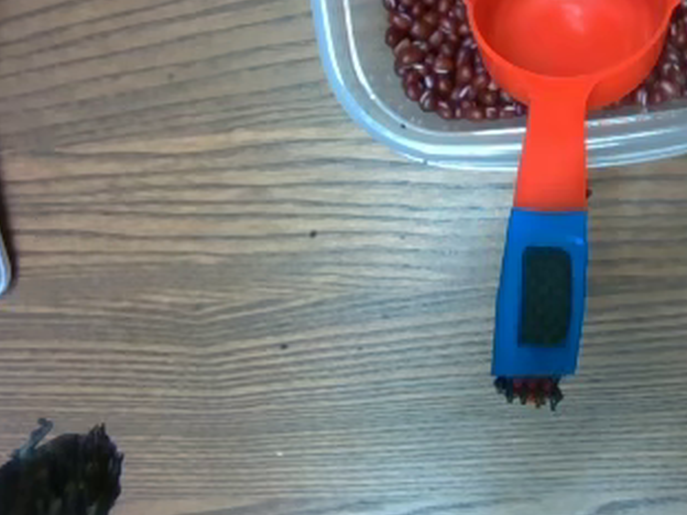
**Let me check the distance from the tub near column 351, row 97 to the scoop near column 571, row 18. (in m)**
~0.082 meters

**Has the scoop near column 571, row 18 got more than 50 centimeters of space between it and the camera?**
no

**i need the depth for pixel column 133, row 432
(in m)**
~0.353 meters

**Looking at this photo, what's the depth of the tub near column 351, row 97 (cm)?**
~21.6 centimeters

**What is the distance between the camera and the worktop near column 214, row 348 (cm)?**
~33.2 centimeters

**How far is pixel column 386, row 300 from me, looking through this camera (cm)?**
~30.3 centimeters

